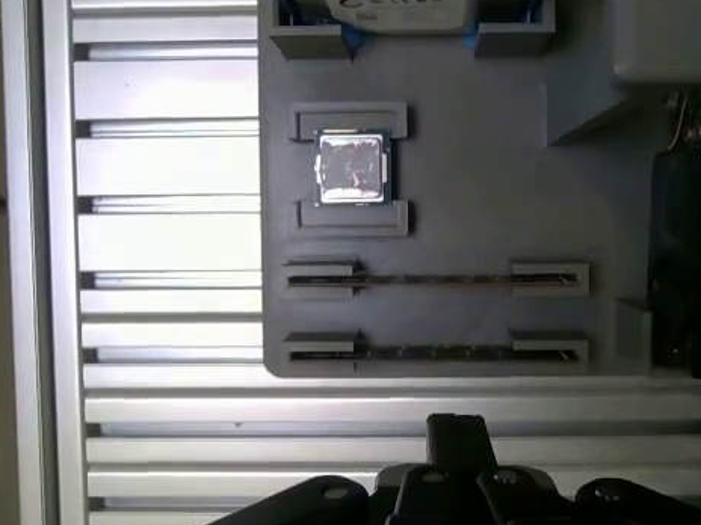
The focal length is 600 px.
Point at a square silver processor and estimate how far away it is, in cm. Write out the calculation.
Pixel: (351, 163)
Endpoints: (314, 168), (389, 168)
Apparent size = 389 - 314 = 75 px
Real size ~ 3.5 cm
Depth = focal length * real size / apparent size = 600 * 3.5 / 75 = 28.0 cm
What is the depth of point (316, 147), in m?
0.287
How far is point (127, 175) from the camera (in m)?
0.306
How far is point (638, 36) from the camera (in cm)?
15.9
